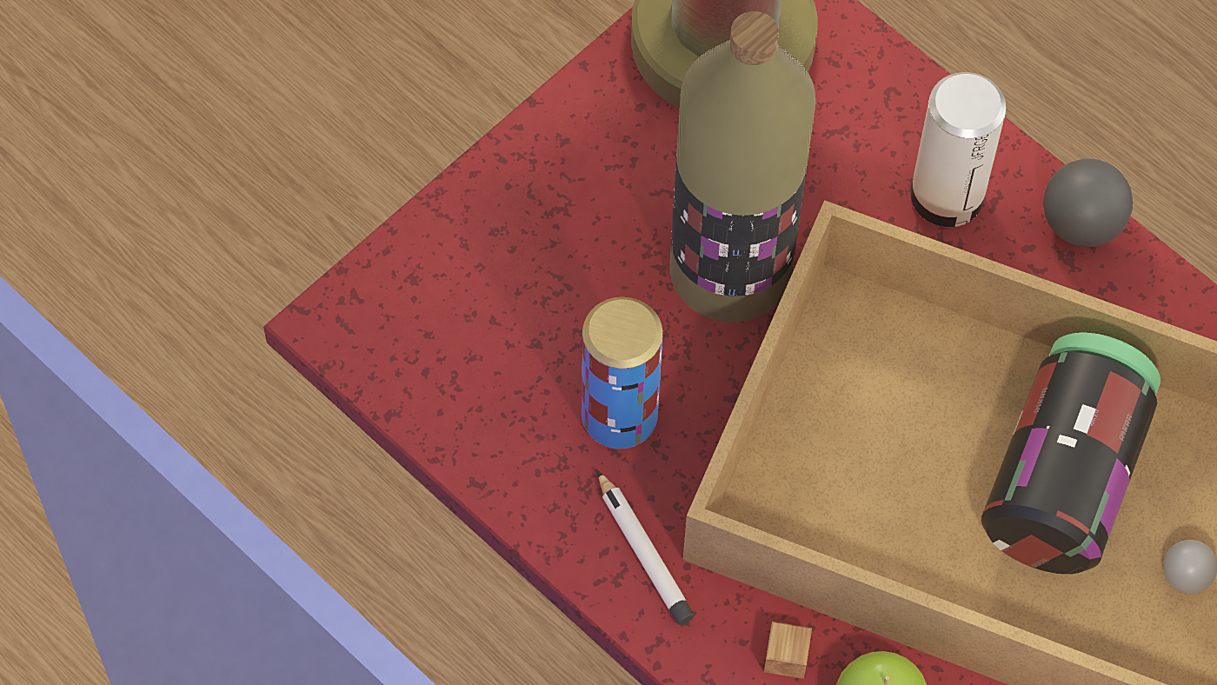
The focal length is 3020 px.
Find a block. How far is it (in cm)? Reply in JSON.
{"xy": [788, 649], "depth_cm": 200.8}
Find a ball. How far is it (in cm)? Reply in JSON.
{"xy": [1087, 202], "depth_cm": 213.0}
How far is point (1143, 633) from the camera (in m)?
2.04
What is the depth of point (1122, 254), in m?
2.18
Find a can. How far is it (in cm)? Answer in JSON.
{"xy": [621, 372], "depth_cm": 199.2}
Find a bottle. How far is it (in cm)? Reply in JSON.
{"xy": [740, 173], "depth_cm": 196.3}
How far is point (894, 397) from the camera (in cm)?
212.1
